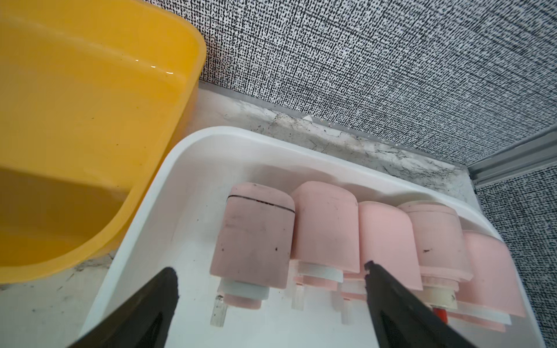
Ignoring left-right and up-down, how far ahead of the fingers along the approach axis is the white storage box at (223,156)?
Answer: It's 4.3 inches.
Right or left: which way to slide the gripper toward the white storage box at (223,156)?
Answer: Easy: left.
